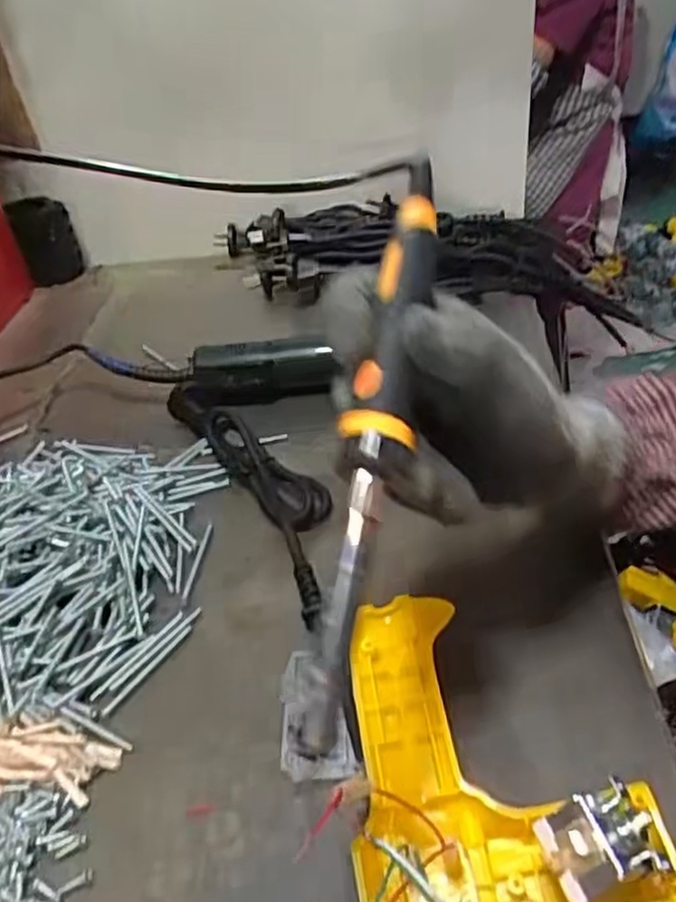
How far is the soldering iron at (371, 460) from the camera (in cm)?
24.2
